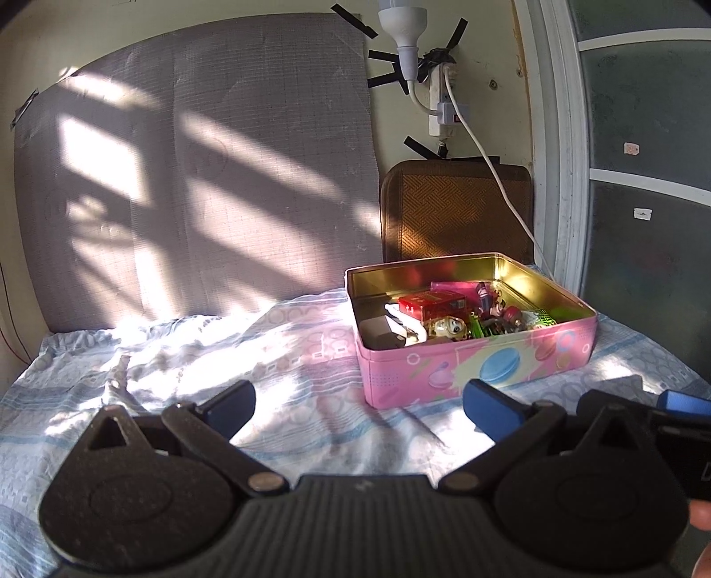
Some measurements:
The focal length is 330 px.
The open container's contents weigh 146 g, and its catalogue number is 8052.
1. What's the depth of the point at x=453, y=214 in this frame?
0.608 m
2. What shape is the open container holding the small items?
It is rectangular with rounded corners.
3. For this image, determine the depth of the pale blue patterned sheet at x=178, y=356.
0.461 m
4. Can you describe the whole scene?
An open pink tin with a gold-coloured inside, filled with small colourful items, sits on a pale blue and white patterned cloth. Behind it are a large grey sheet fixed to the wall, a brown textured panel and a white-framed door or window. Black gripper parts fill the bottom of the view, and patches of sunlight fall across the wall and cloth.
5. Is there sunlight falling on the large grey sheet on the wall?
Yes, bright patches of sunlight fall across it.
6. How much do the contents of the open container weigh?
146 g
